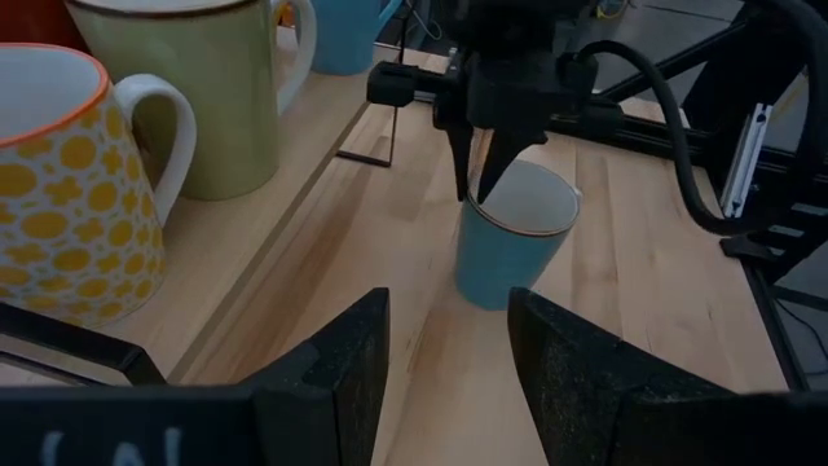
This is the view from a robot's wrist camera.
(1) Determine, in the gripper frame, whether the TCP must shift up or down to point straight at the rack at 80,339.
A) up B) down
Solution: B
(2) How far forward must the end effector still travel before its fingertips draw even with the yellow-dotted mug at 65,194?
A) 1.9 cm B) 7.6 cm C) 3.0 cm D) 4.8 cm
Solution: D
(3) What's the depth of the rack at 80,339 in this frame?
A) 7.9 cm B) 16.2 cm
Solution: B
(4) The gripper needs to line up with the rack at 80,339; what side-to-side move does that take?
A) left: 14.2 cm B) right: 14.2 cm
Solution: A
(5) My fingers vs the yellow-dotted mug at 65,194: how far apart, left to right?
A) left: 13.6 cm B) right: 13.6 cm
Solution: A
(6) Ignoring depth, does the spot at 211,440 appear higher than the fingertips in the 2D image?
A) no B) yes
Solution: A
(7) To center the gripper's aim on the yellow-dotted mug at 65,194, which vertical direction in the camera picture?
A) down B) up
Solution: B
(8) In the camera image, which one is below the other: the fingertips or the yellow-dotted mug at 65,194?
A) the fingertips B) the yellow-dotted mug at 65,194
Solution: A
